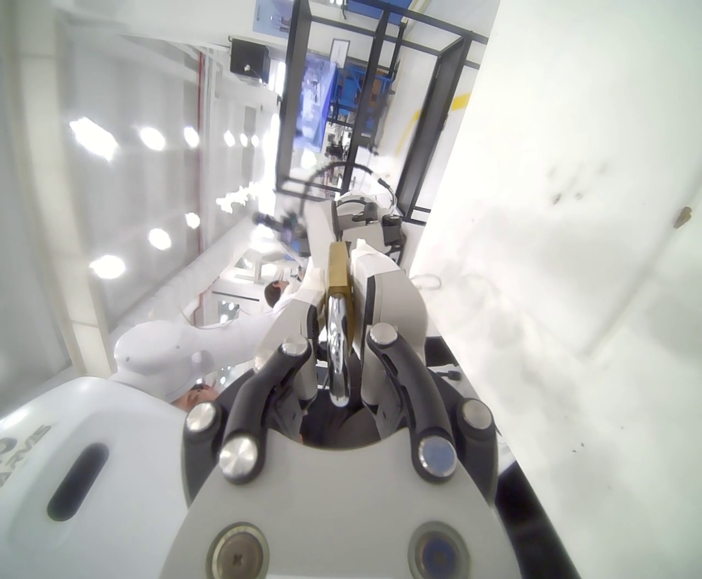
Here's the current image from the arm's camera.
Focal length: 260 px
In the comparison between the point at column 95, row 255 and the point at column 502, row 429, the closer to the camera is the point at column 502, row 429.
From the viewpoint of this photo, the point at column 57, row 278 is 342 centimetres away.
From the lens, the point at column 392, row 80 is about 316 centimetres away.
